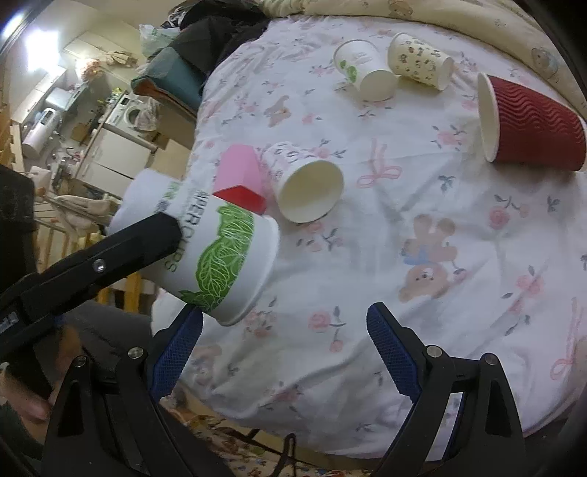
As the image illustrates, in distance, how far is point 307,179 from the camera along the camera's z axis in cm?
19.6

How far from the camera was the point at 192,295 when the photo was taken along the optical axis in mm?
105

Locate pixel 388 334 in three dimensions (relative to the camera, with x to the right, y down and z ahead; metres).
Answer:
(0.047, 0.040, 0.088)

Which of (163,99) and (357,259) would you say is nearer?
(357,259)

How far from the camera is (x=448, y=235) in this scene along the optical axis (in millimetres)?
155

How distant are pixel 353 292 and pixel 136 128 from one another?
1067 mm

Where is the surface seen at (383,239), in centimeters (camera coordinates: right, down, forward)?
(8.9, -0.4, 19.1)

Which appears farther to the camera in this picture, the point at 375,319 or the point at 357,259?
the point at 357,259

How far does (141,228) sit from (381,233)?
186 mm

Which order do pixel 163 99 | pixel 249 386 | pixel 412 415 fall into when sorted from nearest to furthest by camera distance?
pixel 412 415, pixel 249 386, pixel 163 99

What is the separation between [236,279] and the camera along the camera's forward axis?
106mm

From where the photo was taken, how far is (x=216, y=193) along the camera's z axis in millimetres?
240

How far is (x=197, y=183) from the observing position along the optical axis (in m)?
0.363

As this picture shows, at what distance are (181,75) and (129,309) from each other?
1412 millimetres

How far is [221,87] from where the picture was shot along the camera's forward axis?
453mm

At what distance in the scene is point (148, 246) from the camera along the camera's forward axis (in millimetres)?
81

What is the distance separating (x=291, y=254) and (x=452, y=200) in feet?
0.564

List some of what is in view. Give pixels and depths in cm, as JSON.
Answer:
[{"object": "leaf-print cup", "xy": [206, 252], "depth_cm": 9.9}]
